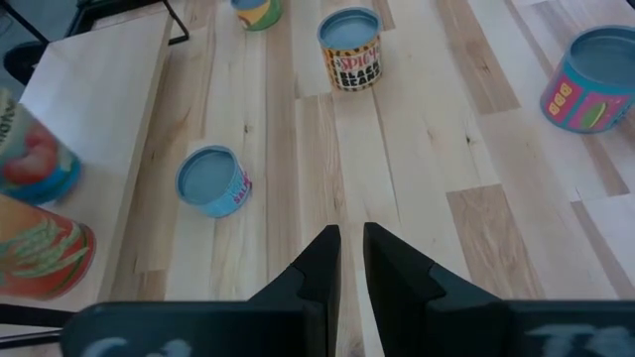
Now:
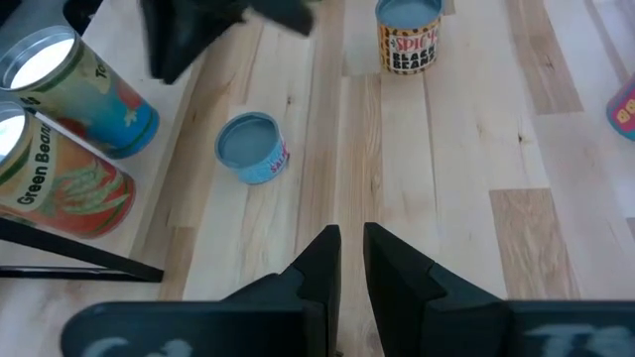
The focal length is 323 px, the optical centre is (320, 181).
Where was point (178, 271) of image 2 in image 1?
hidden
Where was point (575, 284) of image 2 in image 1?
[536, 276]
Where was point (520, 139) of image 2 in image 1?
[468, 140]
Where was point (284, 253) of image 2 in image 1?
[256, 285]
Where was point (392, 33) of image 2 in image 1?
[335, 54]
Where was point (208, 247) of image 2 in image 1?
[180, 288]
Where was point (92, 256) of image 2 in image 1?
[53, 318]
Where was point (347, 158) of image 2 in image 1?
[309, 179]
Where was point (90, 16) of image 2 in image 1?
[34, 65]
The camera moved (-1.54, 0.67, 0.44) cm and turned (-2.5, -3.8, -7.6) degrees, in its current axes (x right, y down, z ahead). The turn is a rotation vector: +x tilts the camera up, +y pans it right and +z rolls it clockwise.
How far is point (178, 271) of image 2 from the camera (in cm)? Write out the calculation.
Same point in image 1: hidden, so can't triangulate
Depth by eye ≈ 29.7 cm
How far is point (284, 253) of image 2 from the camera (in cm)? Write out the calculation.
Same point in image 1: (256, 285)
Lens distortion: small
Corrected for the turn = (256, 285) rotated by (2.5, 3.8, 7.6) degrees = (267, 261)
Disparity in x = 267 - 284 = -17 px
Pixels from centre = 267 - 320 = -53 px
Depth = (focal length * move right - pixels from centre * move ahead) / disparity = (323 * (-1.54) - (-53) * 0.44) / (-17) = (-497.42 - (-23.32)) / (-17) = -474.1 / (-17) = 27.9 cm
